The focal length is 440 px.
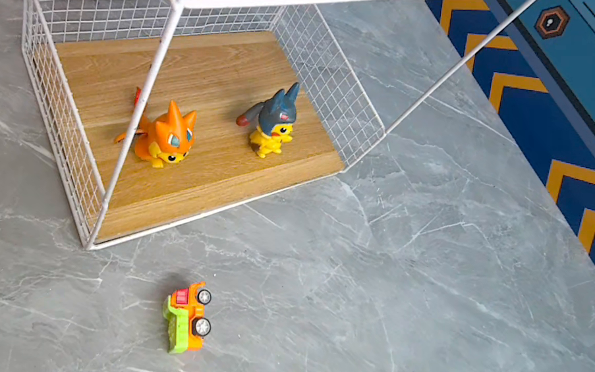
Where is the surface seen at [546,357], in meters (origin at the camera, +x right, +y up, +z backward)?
(0.277, -0.183, -0.571)

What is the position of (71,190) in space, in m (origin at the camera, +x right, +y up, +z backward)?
(-0.189, -0.004, -0.342)

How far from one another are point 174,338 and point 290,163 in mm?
216

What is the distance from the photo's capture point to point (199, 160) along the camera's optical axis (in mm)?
415

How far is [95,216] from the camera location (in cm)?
33.6

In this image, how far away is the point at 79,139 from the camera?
13.89 inches

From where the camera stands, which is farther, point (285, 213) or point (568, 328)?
point (568, 328)

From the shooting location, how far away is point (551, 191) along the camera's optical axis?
80.9cm

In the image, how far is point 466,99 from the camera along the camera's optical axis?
0.75 meters

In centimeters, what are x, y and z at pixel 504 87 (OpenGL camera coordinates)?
(34.3, 15.9, -83.6)

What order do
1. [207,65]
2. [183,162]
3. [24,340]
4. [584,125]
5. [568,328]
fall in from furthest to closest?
[584,125] > [568,328] > [207,65] > [183,162] > [24,340]

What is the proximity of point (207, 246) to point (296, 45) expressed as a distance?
30.9cm

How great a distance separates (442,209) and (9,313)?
0.49 metres

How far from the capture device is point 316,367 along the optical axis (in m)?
0.40

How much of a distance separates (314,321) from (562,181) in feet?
1.83

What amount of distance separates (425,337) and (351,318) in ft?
0.30

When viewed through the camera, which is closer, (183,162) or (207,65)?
(183,162)

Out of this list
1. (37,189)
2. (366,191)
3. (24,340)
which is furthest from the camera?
(366,191)

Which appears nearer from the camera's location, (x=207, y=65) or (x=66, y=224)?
(x=66, y=224)

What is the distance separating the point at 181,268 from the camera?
14.67 inches

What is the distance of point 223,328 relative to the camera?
0.37 m

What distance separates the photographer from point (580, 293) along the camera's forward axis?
66.3cm

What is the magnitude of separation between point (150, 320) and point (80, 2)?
32.2cm
